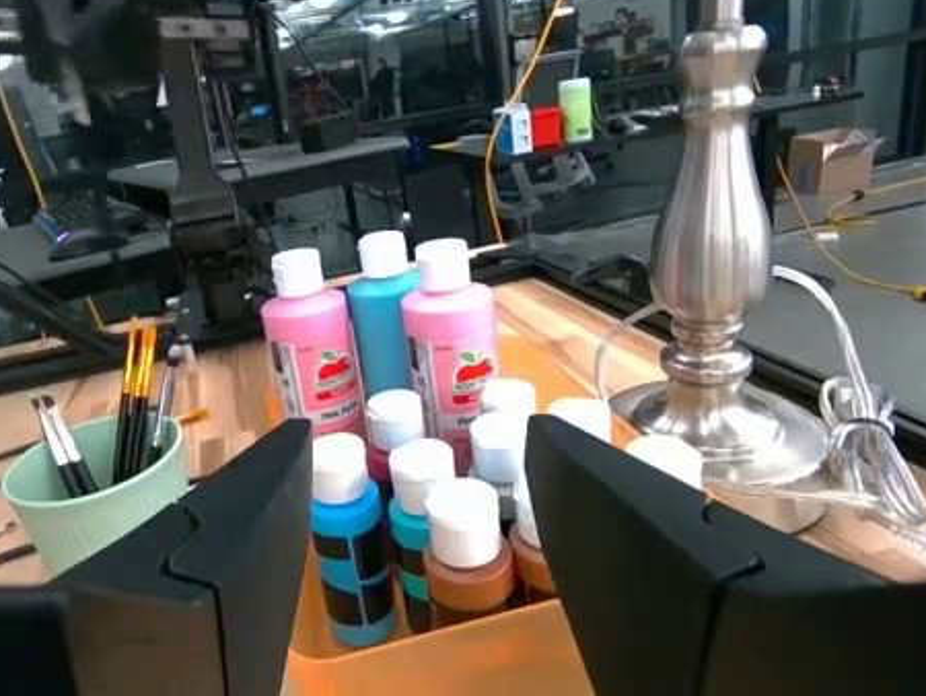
Projected onto the approach axis, the distance from the fingertips to the cup seen at [73, 524] comes to 5.3 inches.
The planar move that aligns the end effector with the cup seen at [73, 524] is 5.3 inches to the left and 4.7 inches down.
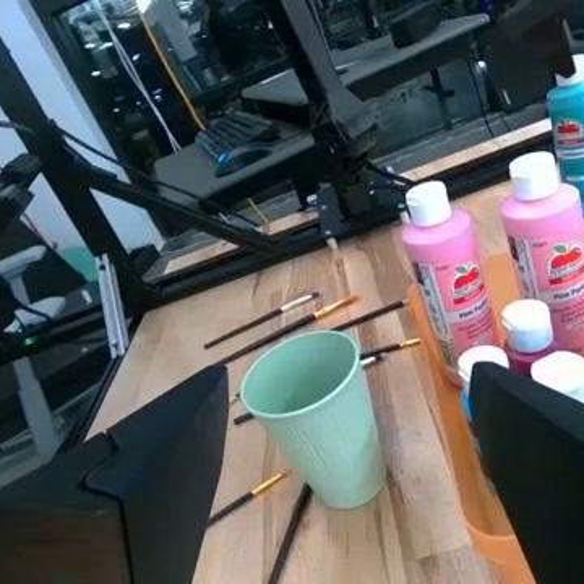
Projected onto the approach axis, the distance from the fingertips to the pink bottle seen at [542, 211] comes to 9.2 inches.
